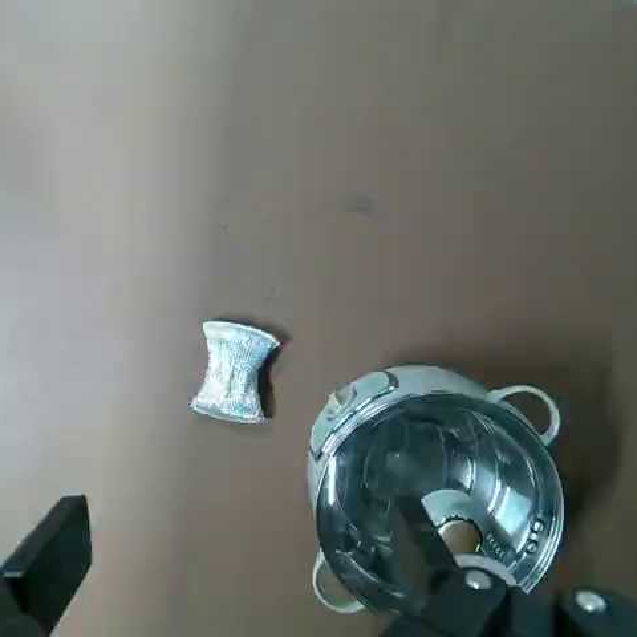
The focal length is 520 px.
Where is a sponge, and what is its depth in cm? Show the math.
Position in the image: (232, 372)
Edge pixels: (224, 419), (243, 324)
Size in pixels = sqrt((243 - 224)**2 + (419 - 324)**2) = 97 px
True size ~ 12.0 cm
Depth = focal length * true size / size in pixels = 520 * 12.0 / 97 = 64.3 cm
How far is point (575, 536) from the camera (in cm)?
63.2
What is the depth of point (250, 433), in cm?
64.0
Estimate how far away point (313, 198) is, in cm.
61.0
